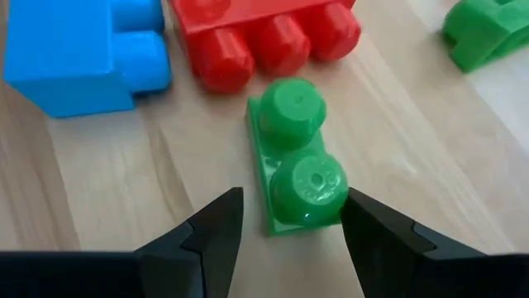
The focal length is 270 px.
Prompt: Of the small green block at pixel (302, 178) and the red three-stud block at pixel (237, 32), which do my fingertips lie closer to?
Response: The small green block

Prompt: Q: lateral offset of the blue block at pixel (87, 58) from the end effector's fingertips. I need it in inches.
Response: 3.2 inches to the left

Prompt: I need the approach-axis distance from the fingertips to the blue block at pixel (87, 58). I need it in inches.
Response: Approx. 0.7 inches

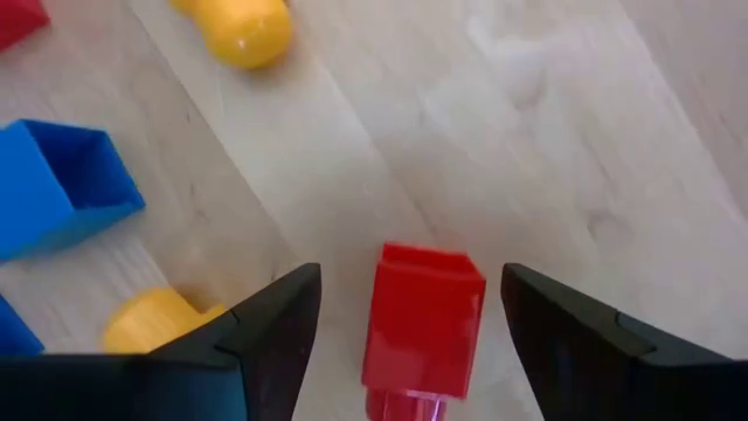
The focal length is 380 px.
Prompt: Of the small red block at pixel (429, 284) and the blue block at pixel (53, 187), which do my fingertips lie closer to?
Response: The small red block

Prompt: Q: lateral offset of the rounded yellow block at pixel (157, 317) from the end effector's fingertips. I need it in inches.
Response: 3.2 inches to the left

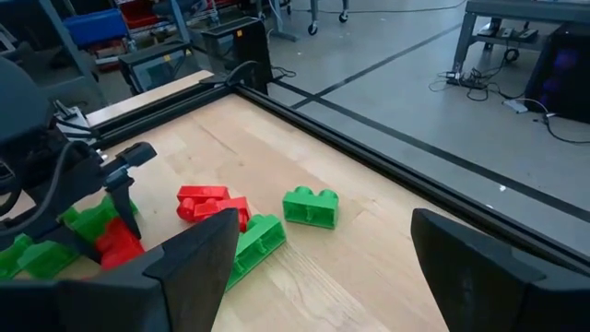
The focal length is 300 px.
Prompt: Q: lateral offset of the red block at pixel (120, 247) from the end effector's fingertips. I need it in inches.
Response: 8.2 inches to the left

